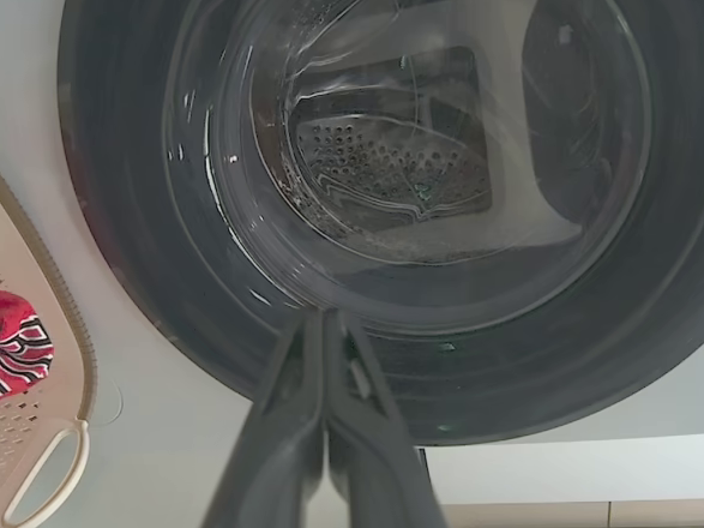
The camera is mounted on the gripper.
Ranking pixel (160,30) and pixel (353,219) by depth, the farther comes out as pixel (353,219).
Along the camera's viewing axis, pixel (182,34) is 14 inches out.
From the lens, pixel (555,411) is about 18 inches away.
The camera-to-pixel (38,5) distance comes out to 14 inches.
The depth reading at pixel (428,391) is 19 inches.
